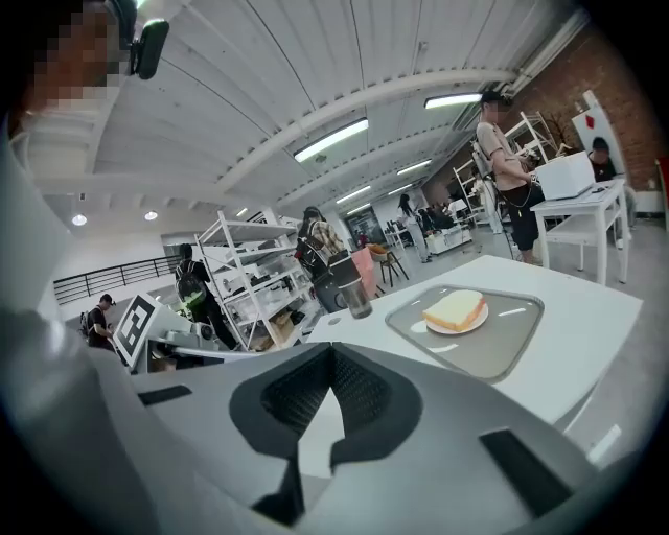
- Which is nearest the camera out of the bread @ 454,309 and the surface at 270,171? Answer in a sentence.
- Of the surface at 270,171 and the bread @ 454,309, the one nearer the lens is the bread @ 454,309.
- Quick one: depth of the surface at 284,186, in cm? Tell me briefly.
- The camera is separated from the surface at 284,186 by 347cm.
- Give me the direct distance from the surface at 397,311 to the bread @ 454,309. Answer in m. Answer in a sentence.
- The actual distance between the surface at 397,311 and the bread @ 454,309 is close to 0.20m.
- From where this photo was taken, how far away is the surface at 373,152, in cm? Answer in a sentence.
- From the viewpoint of this photo, the surface at 373,152 is 330cm away.
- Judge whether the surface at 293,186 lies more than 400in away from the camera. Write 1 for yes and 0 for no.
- 0
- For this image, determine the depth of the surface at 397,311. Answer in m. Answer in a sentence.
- The camera sees the surface at 397,311 at a depth of 0.48m.
